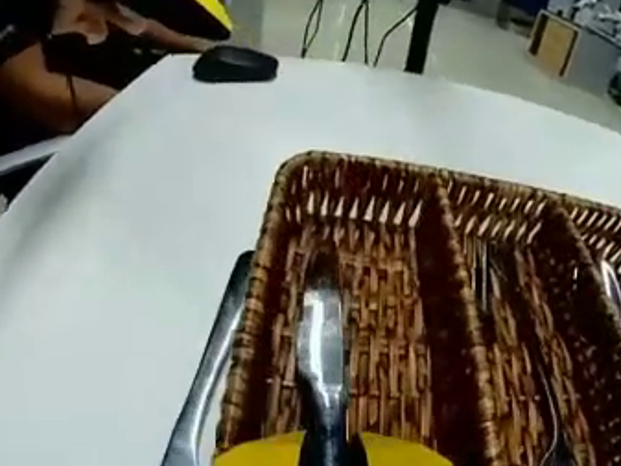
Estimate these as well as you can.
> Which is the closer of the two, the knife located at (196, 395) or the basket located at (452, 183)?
the knife
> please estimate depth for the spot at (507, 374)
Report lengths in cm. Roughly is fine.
approx. 16 centimetres
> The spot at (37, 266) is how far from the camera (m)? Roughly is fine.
approx. 0.20 metres
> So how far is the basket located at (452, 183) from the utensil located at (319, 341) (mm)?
approx. 122 millimetres
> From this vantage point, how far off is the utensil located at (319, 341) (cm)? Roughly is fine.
approx. 15 centimetres
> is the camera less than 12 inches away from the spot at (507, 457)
yes
